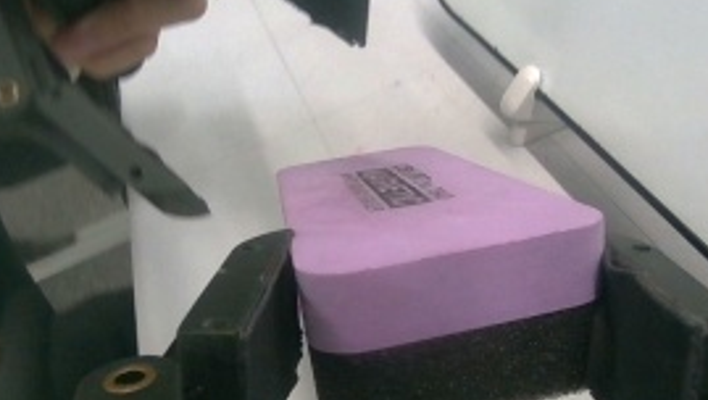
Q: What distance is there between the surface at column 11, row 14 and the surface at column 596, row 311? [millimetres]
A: Roughly 147 millimeters.
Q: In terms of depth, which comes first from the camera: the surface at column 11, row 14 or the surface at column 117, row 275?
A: The surface at column 11, row 14.
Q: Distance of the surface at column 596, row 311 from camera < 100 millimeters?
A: Yes.
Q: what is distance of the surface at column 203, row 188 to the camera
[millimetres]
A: Roughly 299 millimeters.
